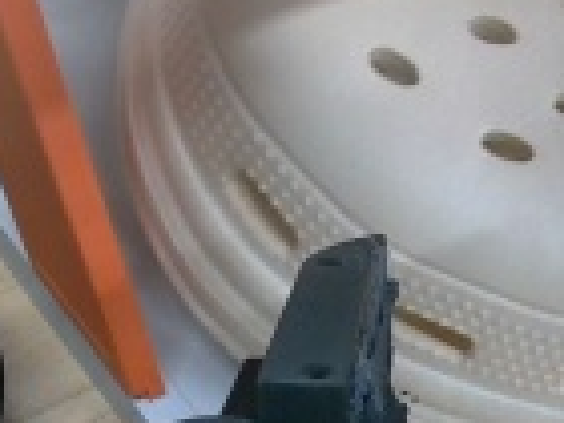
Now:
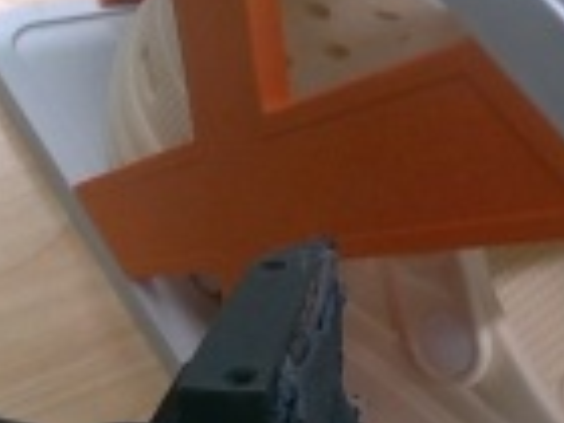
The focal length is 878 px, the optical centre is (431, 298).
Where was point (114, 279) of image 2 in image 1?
out of view
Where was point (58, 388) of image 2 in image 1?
out of view
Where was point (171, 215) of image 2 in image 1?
out of view
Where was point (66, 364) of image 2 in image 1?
out of view
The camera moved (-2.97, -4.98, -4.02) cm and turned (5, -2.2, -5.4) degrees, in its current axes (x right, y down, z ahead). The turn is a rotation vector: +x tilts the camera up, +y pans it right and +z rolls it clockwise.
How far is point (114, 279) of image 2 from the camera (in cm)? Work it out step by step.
Match in image 1: out of view, so can't triangulate
Depth by eye ≈ 26.1 cm
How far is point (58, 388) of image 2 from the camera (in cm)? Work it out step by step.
Match in image 1: out of view, so can't triangulate
Depth by eye ≈ 24.0 cm
